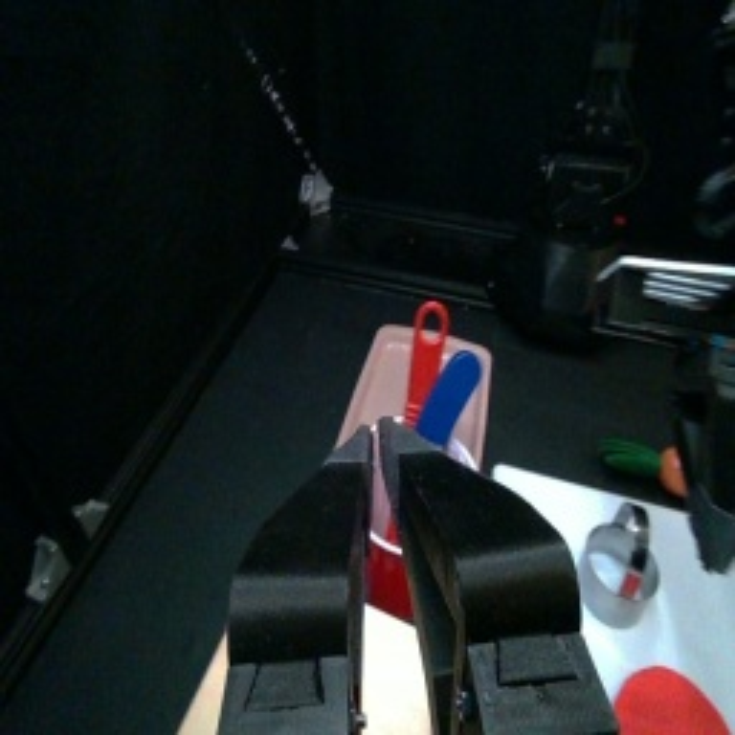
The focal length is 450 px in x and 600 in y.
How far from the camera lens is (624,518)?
359 mm

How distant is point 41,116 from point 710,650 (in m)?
0.60

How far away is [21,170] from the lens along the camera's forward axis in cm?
31.9

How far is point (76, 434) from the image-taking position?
392 mm

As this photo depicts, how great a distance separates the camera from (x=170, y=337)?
0.49 metres

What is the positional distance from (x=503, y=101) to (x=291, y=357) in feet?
1.41

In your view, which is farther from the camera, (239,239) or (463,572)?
(239,239)

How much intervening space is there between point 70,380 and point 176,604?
0.557 ft

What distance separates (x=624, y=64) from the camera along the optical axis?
1.629 ft

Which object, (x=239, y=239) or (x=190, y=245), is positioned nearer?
(x=190, y=245)

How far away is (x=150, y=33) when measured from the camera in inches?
16.24

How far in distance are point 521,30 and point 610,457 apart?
45.8 centimetres

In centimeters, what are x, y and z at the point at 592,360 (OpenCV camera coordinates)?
(28.4, -0.8, 56.3)

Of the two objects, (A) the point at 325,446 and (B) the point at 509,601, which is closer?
(B) the point at 509,601

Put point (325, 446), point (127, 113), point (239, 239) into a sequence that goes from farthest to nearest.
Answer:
point (239, 239), point (325, 446), point (127, 113)

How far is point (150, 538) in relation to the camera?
16.30 inches

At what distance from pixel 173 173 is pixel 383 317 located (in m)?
0.29

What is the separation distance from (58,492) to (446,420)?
0.33m

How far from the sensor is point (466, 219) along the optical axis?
0.76 metres

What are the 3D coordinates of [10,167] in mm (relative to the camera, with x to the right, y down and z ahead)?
(-251, -106, 312)

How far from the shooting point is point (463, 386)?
0.33 meters

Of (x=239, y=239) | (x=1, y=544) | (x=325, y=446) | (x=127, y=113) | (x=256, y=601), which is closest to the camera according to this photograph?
(x=256, y=601)

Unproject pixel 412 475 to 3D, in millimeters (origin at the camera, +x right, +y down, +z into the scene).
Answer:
(10, 19, 105)
